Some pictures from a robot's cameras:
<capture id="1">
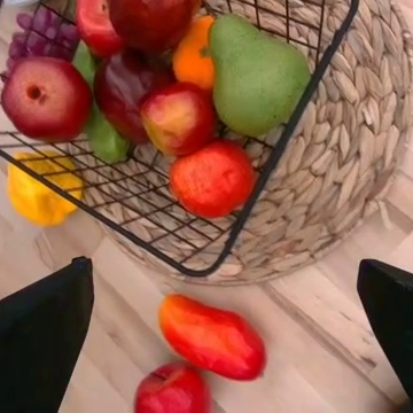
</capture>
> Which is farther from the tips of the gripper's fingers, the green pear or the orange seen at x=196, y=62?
orange
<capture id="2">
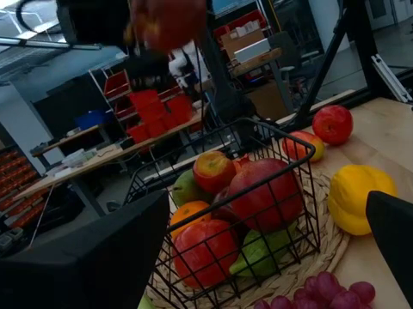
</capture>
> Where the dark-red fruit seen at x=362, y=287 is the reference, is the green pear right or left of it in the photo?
left
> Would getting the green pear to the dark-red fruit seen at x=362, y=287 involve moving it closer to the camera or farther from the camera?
closer
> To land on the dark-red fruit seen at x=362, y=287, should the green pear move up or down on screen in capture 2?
down
